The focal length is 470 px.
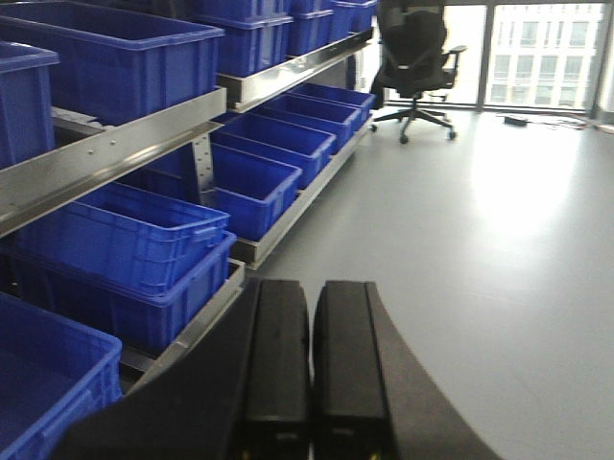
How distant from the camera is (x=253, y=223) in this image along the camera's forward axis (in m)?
1.665

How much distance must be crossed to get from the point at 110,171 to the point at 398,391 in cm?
88.6

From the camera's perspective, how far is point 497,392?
1.497 m

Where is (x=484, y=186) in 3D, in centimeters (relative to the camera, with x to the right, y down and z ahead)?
(117.8, -14.4, 297.6)

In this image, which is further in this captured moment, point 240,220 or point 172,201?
point 240,220

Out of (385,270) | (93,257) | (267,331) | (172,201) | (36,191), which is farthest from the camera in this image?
(385,270)

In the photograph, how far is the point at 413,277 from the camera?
2.041 meters

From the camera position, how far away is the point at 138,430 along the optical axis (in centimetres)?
6.5

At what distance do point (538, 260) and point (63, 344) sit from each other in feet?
6.642

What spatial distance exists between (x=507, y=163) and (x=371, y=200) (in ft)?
4.061

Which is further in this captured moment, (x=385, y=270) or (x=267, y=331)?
(x=385, y=270)

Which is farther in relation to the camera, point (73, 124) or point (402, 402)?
point (73, 124)

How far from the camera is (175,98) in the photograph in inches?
40.96

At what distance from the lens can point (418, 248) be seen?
2.276 metres

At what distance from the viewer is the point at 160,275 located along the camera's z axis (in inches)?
40.60

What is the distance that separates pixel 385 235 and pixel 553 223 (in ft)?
3.070

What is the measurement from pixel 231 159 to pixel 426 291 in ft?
3.194

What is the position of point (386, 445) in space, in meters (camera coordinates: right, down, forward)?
(0.013, 0.035, 0.071)

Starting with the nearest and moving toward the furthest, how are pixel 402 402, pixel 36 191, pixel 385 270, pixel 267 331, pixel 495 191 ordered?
pixel 402 402 < pixel 267 331 < pixel 36 191 < pixel 385 270 < pixel 495 191

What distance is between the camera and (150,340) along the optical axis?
3.553 ft

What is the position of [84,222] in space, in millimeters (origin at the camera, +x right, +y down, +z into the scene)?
(-451, 29, 1019)

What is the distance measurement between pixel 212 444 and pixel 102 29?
4.220 feet

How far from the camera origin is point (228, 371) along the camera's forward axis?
0.269 feet
